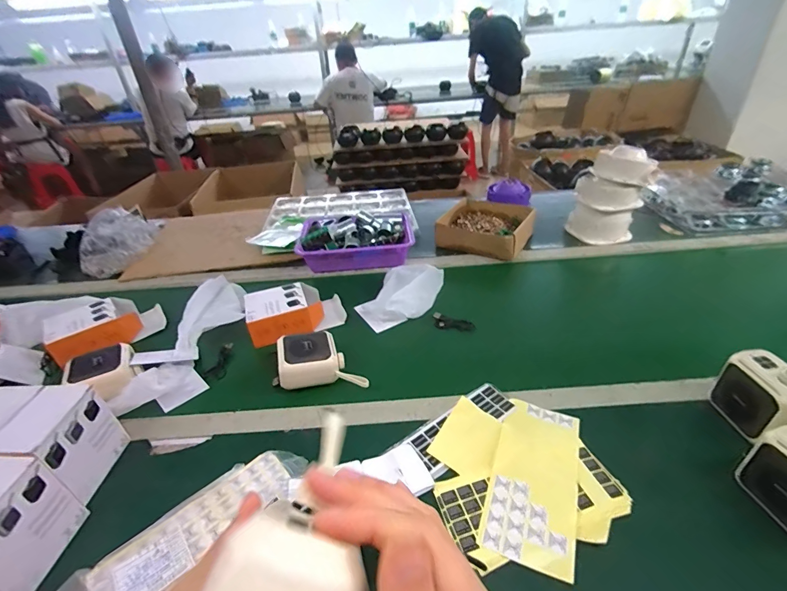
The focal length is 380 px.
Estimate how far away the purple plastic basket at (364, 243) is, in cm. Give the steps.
Edge pixels: (295, 247), (414, 237)
Real size ≈ 29.6 cm
Size in pixels = √((414 − 295)² + (247 − 237)²) = 119 px
Distance from the camera = focal length × real size / size in pixels = 380 × 29.6 / 119 = 94.5 cm
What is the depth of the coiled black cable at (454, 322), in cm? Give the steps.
Edge pixels: (432, 317), (475, 329)
Real size ≈ 8.4 cm
Size in pixels = √((475 − 432)² + (329 − 317)²) = 45 px
Distance from the camera = focal length × real size / size in pixels = 380 × 8.4 / 45 = 70.9 cm
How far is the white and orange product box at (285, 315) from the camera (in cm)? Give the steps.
Edge pixels: (245, 323), (323, 302)
Real size ≈ 15.8 cm
Size in pixels = √((323 − 245)² + (323 − 302)²) = 81 px
Distance from the camera = focal length × real size / size in pixels = 380 × 15.8 / 81 = 74.1 cm
